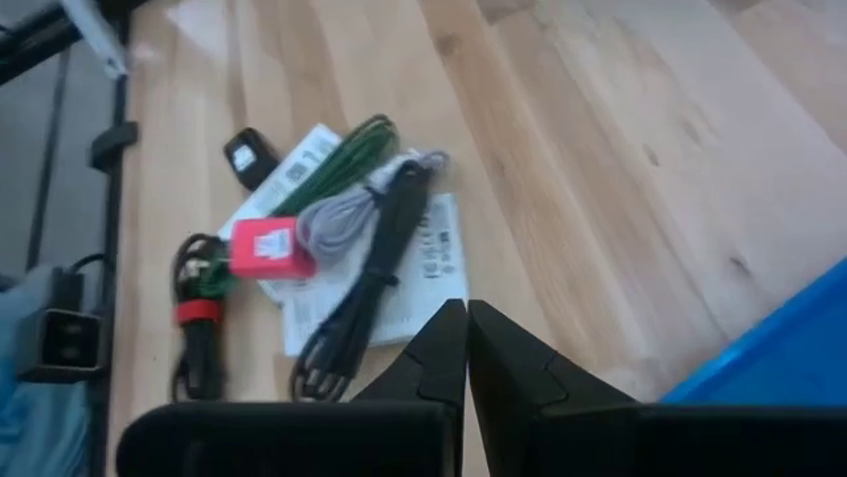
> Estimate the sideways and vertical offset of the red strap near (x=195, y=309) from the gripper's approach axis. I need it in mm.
left: 167 mm, then down: 89 mm
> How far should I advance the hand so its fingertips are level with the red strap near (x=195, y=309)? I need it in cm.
16 cm
